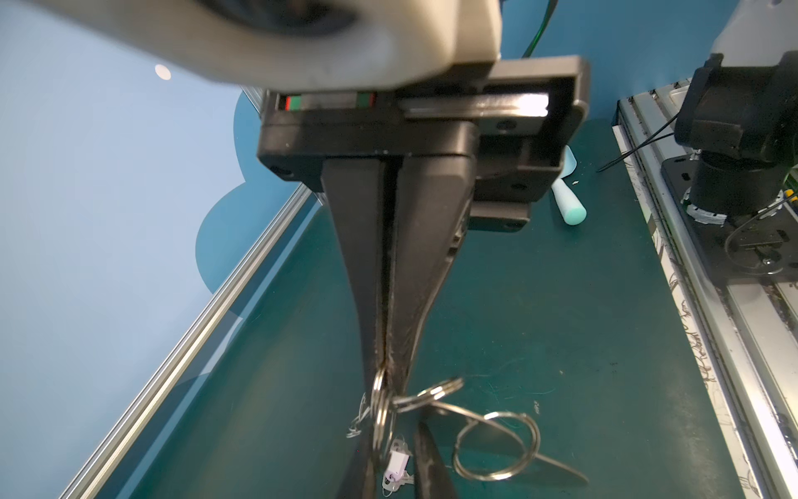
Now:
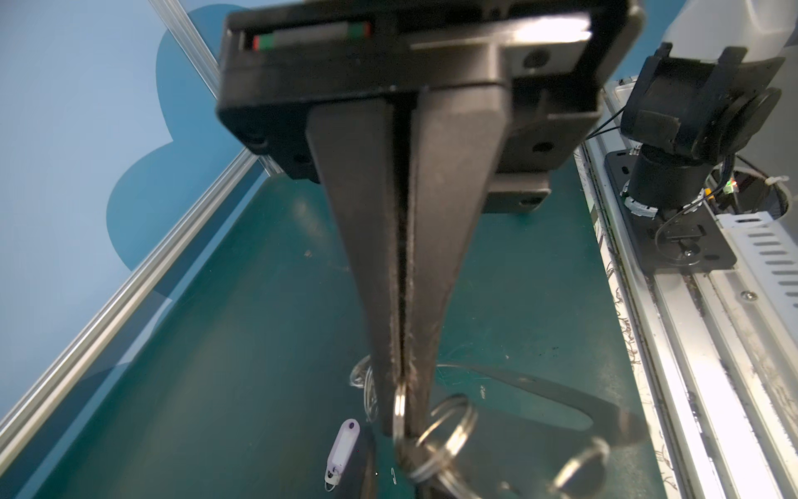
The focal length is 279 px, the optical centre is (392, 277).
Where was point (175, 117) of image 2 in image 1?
[248, 162]
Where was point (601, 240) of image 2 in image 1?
[662, 250]
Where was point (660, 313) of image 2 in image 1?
[737, 327]
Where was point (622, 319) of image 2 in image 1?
[691, 334]
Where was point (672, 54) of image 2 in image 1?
[724, 64]
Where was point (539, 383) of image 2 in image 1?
[597, 399]
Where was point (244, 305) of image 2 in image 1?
[304, 323]
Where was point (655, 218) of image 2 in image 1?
[724, 225]
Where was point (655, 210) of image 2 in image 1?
[723, 216]
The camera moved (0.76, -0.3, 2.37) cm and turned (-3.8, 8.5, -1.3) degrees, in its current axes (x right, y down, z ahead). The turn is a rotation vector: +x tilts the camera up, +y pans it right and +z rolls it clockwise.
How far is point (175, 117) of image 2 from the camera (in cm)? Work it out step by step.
In image 1: (248, 162)
Lens distortion: small, but non-square pixels can throw off triangulation
Depth by eye ≈ 55.0 cm
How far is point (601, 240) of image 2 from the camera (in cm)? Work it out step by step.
In image 1: (662, 250)
Lens distortion: small
Corrected for the turn = (662, 250) rotated by (3.8, -8.5, 1.3) degrees = (594, 240)
Parallax in x = 594 − 601 = -7 px, too small to triangulate
Depth by eye ≈ 33.0 cm
